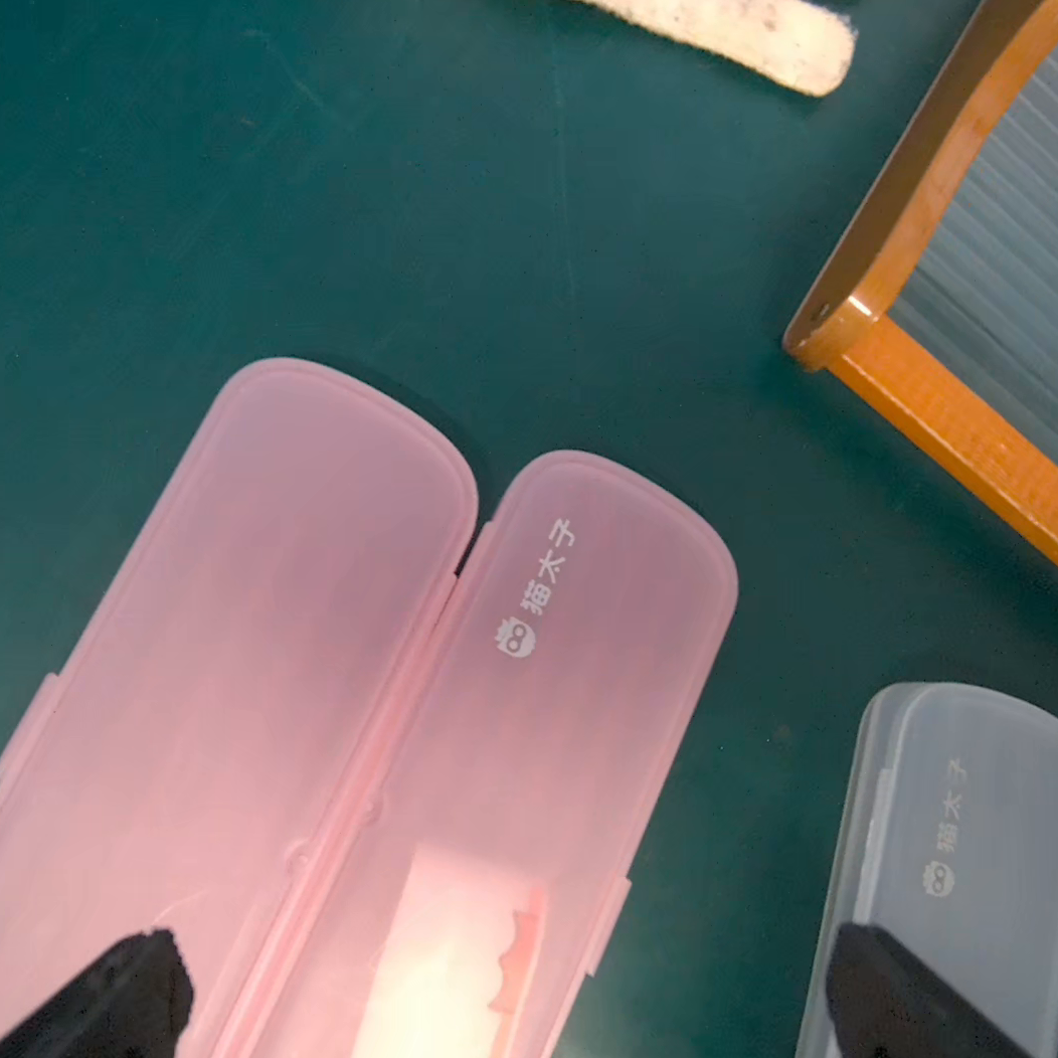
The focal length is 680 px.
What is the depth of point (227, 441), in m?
0.182
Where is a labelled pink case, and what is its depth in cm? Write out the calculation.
Location: (329, 768)
Opposite edges: (39, 692), (583, 974)
Size in the image = sqrt((583 - 39)^2 + (974 - 692)^2) = 613 px
True size: about 15.9 cm
Distance = focal length * true size / size in the image = 680 * 15.9 / 613 = 17.6 cm
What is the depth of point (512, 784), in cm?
18.2
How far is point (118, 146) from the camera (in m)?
0.189
